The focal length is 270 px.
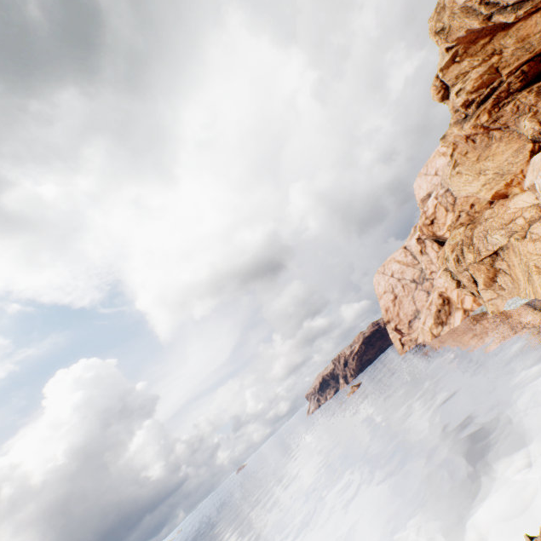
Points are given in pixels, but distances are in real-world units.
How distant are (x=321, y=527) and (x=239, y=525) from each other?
2026 inches

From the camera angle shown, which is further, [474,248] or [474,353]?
[474,248]

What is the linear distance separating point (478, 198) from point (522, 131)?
21.0 meters

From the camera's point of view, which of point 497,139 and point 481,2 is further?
point 497,139

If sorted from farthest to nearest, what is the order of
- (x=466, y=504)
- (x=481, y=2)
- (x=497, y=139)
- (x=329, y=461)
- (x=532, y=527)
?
1. (x=329, y=461)
2. (x=497, y=139)
3. (x=481, y=2)
4. (x=466, y=504)
5. (x=532, y=527)

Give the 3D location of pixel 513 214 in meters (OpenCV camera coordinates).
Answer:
(41.54, -9.60, 46.42)

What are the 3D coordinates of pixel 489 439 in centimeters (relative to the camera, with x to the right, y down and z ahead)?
(1779, 1368, 2207)

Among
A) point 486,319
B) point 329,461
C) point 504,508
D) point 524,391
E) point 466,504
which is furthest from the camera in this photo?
point 329,461

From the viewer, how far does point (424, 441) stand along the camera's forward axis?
1188 inches

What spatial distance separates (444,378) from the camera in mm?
41689

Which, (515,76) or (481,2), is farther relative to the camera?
(515,76)

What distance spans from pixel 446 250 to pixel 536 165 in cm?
2385

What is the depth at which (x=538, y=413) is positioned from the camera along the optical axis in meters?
20.2

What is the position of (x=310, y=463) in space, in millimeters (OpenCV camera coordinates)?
(9632, 45829, 64909)

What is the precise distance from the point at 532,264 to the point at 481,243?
38.5 feet

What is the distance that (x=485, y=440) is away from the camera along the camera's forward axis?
73.5 feet

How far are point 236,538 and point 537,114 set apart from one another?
310ft

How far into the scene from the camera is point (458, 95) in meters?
39.3

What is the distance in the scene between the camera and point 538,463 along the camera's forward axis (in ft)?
54.8

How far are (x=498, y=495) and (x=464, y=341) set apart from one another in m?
38.8

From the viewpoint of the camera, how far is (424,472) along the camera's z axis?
25325 mm

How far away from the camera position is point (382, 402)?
58.9 meters

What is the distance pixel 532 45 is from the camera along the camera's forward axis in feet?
101
